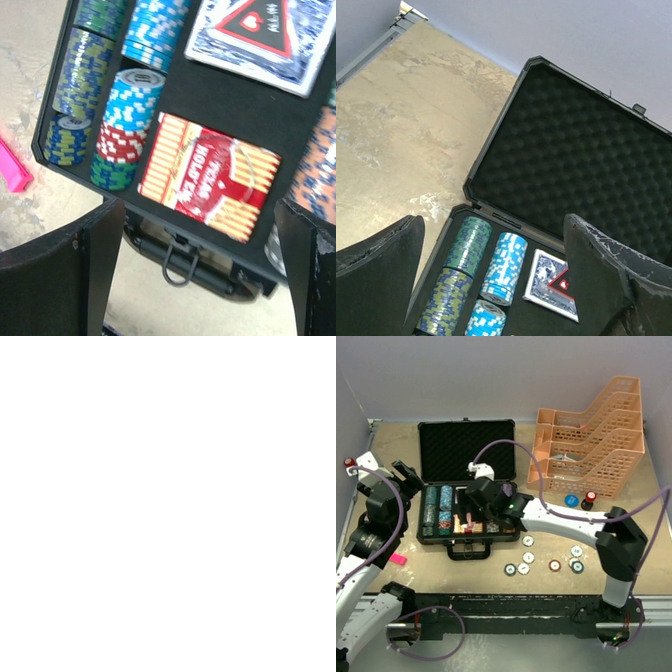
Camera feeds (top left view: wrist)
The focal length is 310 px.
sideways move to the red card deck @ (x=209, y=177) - Right 0.006 m.
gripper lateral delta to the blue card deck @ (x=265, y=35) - Right 0.042 m.
